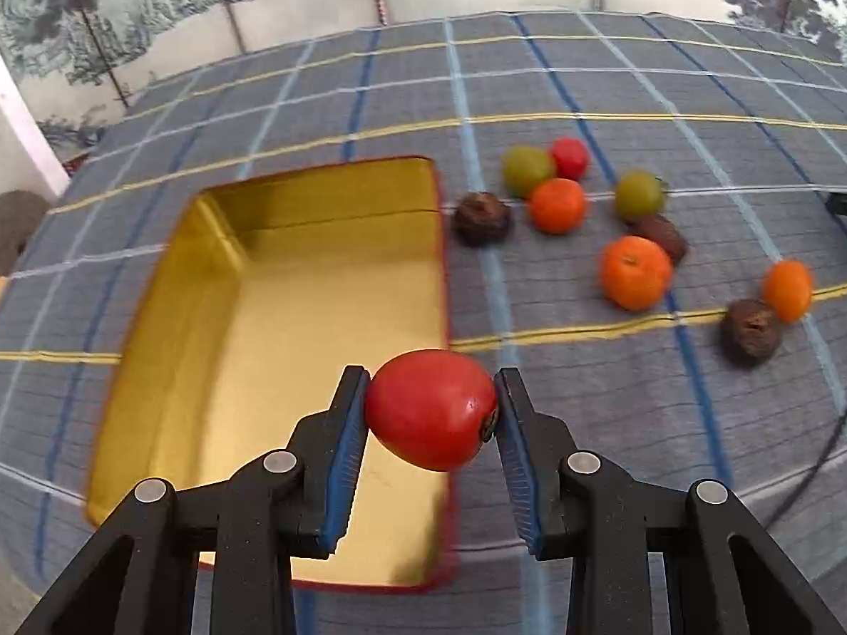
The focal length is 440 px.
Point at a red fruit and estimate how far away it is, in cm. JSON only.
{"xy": [428, 404], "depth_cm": 10.0}
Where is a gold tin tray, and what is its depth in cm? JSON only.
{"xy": [290, 279], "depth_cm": 28.0}
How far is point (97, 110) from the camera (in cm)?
115.1
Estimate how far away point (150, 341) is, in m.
0.22
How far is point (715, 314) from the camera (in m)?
0.22
